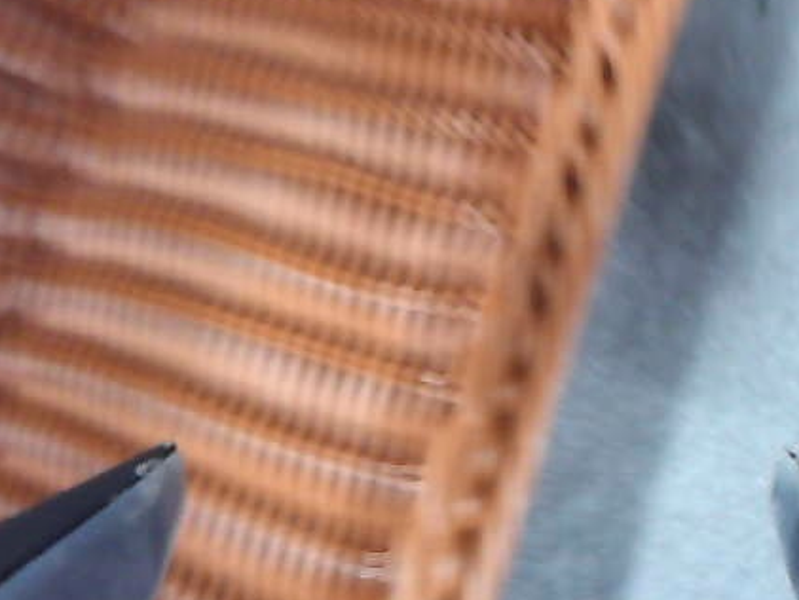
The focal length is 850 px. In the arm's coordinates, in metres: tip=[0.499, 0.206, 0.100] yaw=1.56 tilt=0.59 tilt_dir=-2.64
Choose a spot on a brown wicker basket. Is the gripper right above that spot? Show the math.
Brown wicker basket: pixel (260, 133)
Where the gripper would land: (591, 453)
Error right in the image ≈ -0.086 m
Error up in the image ≈ 0.082 m
Image right, in the arm's axes = (cos(yaw), sin(yaw)) = (cos(1.56), sin(1.56)) = (0.011, 1.000)
Image up, in the arm's axes = (-sin(yaw), cos(yaw)) = (-1.000, 0.011)
Move = error right × image right + error up × image up = -0.086 × (0.011, 1.000) + 0.082 × (-1.000, 0.011) = (-0.083, -0.085) m
Target = tip + move = (0.499, 0.206) + (-0.083, -0.085) = (0.416, 0.121) m
Length of the move = √((-0.083)² + (-0.085)²) = 0.119 m
Lined up (within 0.02 m)? 0.119 ≥ 0.02, so no
